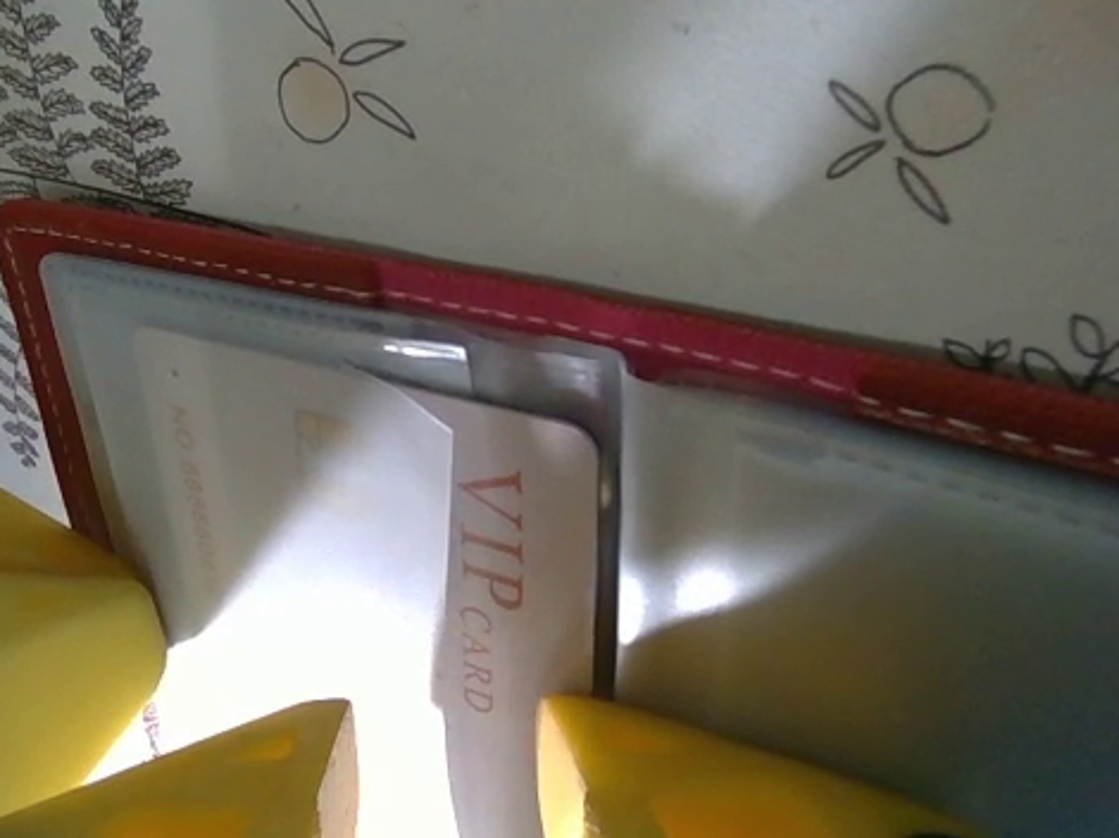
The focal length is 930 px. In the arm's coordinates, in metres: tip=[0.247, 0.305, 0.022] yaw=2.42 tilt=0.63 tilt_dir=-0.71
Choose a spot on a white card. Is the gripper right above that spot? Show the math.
White card: at (496, 627)
Going straight down, the gripper lands at: (485, 707)
Offset right in the picture ≈ 0.001 m
Offset up in the picture ≈ 0.012 m
Picture right, in the arm's axes = (cos(yaw), sin(yaw)) = (cos(2.42), sin(2.42)) = (-0.751, 0.661)
Picture up, in the arm's axes = (-sin(yaw), cos(yaw)) = (-0.661, -0.751)
Move = offset right × picture right + offset up × picture up = 0.001 × (-0.751, 0.661) + 0.012 × (-0.661, -0.751) = (-0.009, -0.008) m
Goal = tip + move = (0.247, 0.305) + (-0.009, -0.008) = (0.238, 0.297) m
Length of the move = √((-0.009)² + (-0.008)²) = 0.012 m
Lined up (within 0.02 m)? 0.012 < 0.02, so yes
